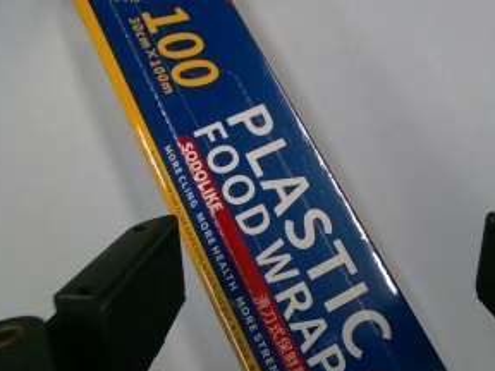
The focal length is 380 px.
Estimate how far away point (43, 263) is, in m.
0.170
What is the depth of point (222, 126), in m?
0.123
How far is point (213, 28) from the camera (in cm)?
13.3
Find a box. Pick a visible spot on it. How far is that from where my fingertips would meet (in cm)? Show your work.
Where the fingertips would meet: at (326, 227), depth ~ 11.2 cm
Box: at (277, 232), depth ~ 11.5 cm
Ahead = object depth - fingertip depth = 11.5 - 11.2 = 0.3 cm
Right of the fingertips ~ -1.5 cm
Down from the fingertips ~ 0.2 cm
Distance = sqrt(ahead**2 + right**2 + down**2) = sqrt(0.3**2 + (-1.5)**2 + 0.2**2) = 1.5 cm
